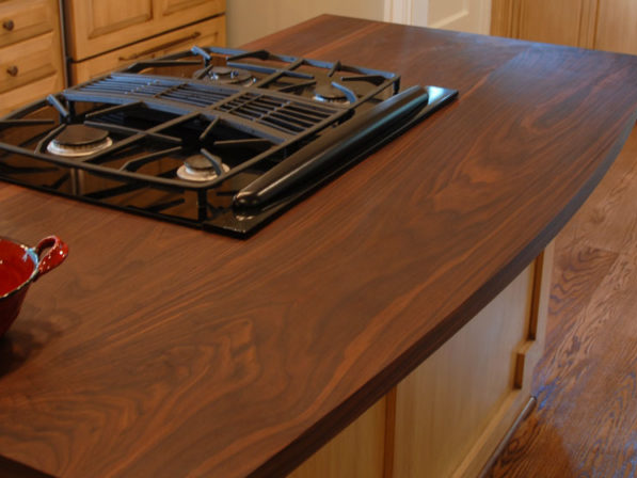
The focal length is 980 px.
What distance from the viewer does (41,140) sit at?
147 centimetres

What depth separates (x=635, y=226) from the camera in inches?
135

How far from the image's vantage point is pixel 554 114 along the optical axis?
1.73m

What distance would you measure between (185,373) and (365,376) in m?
0.18

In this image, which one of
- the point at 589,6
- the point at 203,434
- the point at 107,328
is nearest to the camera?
the point at 203,434

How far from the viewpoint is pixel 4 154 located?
148cm

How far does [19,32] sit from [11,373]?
2.22 m

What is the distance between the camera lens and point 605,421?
2.40m

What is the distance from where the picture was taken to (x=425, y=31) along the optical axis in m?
2.28

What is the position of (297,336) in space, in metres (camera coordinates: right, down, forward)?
(-0.02, 0.10, 1.04)

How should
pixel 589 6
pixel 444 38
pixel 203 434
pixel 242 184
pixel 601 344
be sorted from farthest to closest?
pixel 589 6, pixel 601 344, pixel 444 38, pixel 242 184, pixel 203 434

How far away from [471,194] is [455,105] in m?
0.42

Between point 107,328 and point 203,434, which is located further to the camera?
point 107,328

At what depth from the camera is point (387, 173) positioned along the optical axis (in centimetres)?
147

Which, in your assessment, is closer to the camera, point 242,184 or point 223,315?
point 223,315

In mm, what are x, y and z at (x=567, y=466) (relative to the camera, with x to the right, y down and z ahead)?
(555, 510, 2249)

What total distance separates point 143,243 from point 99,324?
0.20 metres

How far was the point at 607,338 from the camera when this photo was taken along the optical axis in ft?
9.00

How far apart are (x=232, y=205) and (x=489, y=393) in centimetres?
91

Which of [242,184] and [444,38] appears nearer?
[242,184]

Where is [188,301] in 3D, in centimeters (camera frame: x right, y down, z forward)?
(-15, 7, 110)

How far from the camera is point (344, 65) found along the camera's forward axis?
6.12 ft

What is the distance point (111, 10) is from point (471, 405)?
1945 millimetres
